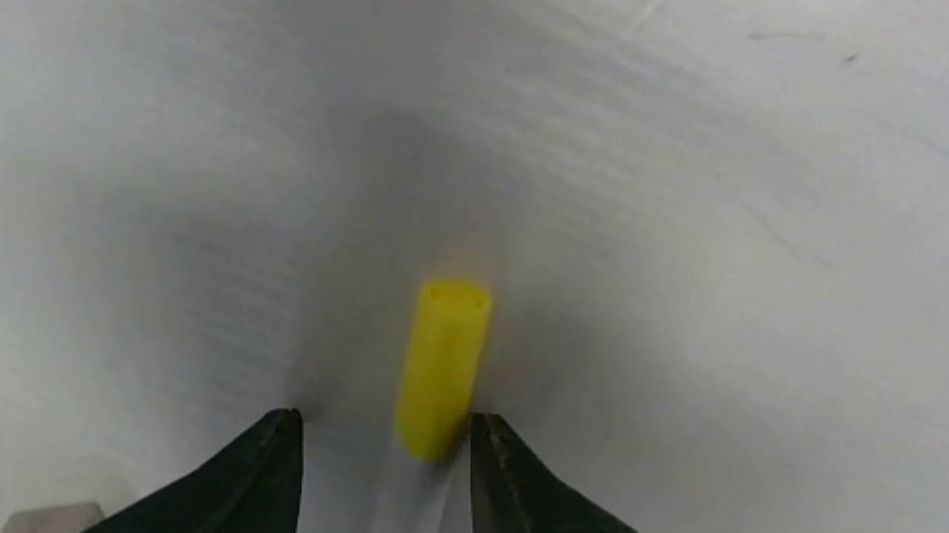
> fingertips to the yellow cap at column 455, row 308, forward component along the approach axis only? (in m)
0.006 metres
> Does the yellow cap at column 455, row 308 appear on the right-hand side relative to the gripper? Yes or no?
yes
